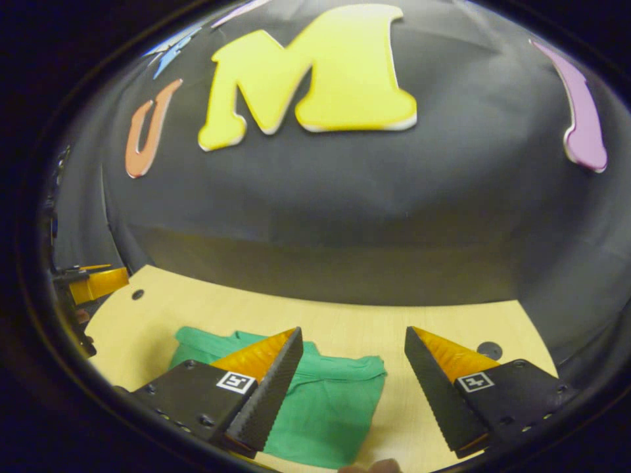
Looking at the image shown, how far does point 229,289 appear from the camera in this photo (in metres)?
0.47

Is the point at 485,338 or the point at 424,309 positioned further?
the point at 424,309

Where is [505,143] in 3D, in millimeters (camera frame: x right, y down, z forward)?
(213, -131, 145)

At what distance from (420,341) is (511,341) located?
33.9 cm

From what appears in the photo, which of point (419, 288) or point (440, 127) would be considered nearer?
point (440, 127)

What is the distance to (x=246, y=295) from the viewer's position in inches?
17.63

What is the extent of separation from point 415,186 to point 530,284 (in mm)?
356

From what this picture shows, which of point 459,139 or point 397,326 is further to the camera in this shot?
point 397,326

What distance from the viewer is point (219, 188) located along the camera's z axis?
1.022 feet

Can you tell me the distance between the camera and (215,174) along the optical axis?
0.30 metres

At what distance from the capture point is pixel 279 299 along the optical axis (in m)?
0.43

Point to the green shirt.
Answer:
[332,408]

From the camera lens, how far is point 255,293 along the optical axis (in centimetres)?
45.0

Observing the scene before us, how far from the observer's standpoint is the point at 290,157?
0.25 m

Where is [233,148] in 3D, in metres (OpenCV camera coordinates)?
(-0.130, -0.149, 0.275)

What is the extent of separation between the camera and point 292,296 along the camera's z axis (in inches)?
16.41

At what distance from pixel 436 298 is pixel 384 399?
0.749ft

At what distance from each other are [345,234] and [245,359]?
0.22 m
